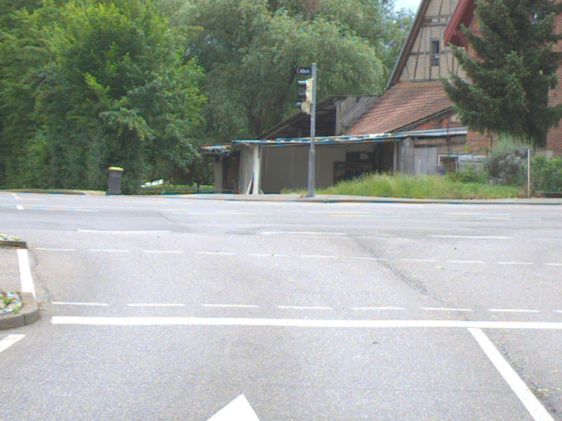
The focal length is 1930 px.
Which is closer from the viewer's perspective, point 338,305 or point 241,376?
point 241,376

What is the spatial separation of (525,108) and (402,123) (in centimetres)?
2239

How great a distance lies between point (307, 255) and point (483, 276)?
3122 mm

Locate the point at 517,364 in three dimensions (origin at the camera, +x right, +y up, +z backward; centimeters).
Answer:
(168, -109, -1364)

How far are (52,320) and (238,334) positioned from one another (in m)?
1.43

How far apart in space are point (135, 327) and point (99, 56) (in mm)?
53573

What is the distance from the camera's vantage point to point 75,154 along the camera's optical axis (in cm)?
7633

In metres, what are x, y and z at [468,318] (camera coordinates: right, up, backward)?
(1.63, -0.94, -16.72)

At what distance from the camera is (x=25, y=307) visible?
49.4 ft

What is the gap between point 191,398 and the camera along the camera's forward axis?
1117cm

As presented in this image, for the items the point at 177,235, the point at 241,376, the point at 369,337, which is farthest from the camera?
the point at 177,235

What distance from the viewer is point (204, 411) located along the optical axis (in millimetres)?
10701

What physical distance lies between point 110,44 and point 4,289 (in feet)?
166

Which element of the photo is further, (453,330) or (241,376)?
(453,330)

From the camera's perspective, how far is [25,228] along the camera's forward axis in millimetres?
28215

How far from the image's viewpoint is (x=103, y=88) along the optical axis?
68.6 meters

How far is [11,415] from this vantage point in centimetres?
1036

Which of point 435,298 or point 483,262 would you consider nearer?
point 435,298

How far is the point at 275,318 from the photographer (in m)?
16.0

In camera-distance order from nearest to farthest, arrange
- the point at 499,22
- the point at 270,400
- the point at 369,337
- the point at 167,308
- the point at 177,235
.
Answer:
1. the point at 270,400
2. the point at 369,337
3. the point at 167,308
4. the point at 177,235
5. the point at 499,22

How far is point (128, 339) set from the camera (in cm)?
1406

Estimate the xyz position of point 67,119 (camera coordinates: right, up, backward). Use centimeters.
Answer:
(-865, 365, -7808)

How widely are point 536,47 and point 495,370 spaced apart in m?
41.5
